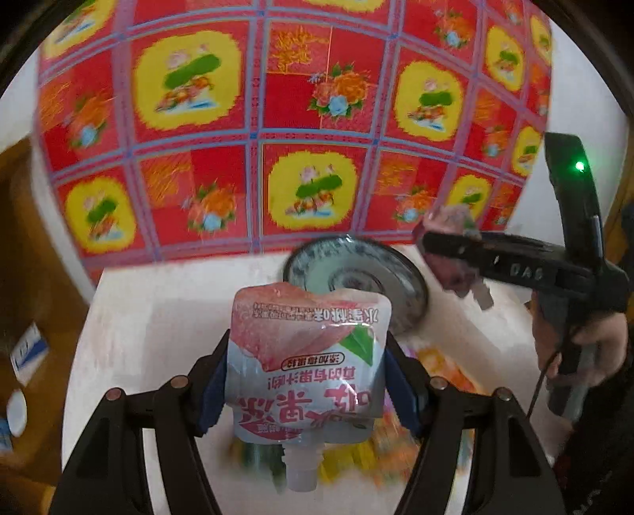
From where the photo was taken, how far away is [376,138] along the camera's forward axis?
0.844 feet

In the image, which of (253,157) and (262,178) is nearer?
(253,157)

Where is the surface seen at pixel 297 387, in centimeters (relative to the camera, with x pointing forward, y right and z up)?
(8.9, -0.4, -4.7)

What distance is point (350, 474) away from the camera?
0.119 metres

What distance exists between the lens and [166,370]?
17.7cm

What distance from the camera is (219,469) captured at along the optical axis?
0.125 metres

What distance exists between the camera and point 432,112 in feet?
0.780

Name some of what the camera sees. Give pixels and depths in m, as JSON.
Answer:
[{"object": "peach jelly pouch", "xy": [307, 357], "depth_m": 0.092}, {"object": "blue-patterned plate", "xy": [357, 273], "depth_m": 0.284}, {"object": "red-and-yellow cloth", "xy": [301, 119], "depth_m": 0.225}]

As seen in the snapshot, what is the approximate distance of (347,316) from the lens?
0.321 feet

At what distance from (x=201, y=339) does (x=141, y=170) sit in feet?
0.654

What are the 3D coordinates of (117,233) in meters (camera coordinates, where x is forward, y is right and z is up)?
(0.251, -0.256, 0.049)

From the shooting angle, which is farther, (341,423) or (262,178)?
(262,178)

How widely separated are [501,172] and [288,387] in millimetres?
504

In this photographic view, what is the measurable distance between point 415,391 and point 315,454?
0.215ft

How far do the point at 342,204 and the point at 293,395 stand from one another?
271 mm

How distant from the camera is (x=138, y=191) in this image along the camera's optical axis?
22.6cm

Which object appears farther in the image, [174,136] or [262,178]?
[262,178]

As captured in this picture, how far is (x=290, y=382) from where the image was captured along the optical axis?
3.52 inches
